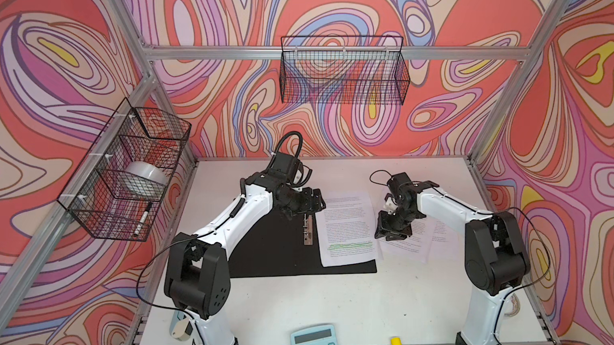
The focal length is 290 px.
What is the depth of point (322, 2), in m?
0.85
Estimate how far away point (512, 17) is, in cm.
86.4
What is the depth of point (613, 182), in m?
0.68
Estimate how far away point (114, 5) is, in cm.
78.9
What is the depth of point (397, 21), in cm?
89.1
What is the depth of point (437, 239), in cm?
98.6
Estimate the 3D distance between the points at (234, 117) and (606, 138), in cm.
110.3
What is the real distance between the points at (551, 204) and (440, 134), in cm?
48.0
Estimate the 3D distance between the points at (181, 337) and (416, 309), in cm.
65.0
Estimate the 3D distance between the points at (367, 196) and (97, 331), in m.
0.88
